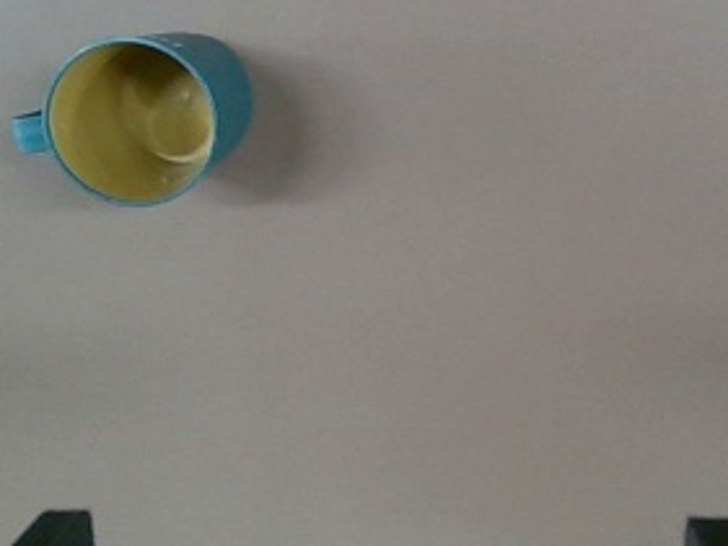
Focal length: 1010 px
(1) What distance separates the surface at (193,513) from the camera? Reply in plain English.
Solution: The camera is 0.644 m from the surface at (193,513).
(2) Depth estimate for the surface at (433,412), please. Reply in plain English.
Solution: About 0.608 m from the camera.
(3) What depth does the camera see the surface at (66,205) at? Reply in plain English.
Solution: 0.597 m or so.
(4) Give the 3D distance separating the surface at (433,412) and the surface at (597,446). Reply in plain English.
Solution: Estimated: 0.100 m.
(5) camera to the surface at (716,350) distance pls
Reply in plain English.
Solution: That's 0.577 m.
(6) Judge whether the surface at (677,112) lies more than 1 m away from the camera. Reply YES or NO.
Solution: NO
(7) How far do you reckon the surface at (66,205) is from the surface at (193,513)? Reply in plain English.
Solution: Straight line: 0.204 m.
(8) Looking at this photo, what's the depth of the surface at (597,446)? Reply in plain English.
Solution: I'd estimate 0.603 m.
